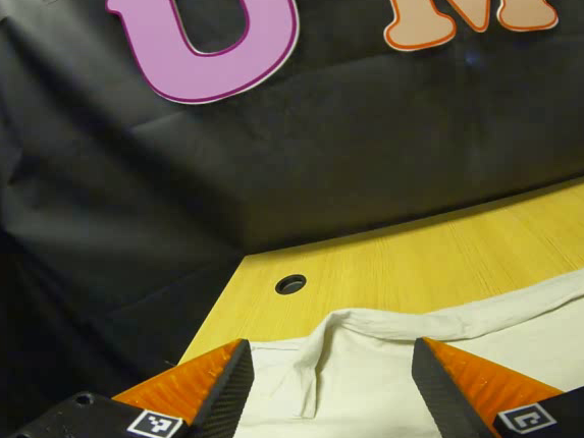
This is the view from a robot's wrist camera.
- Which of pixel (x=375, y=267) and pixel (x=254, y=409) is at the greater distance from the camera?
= pixel (x=375, y=267)
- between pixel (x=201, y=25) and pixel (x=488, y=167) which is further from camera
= pixel (x=488, y=167)
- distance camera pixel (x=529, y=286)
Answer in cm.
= 28.3
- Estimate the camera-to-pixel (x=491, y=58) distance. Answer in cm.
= 36.0
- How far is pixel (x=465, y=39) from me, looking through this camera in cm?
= 35.1
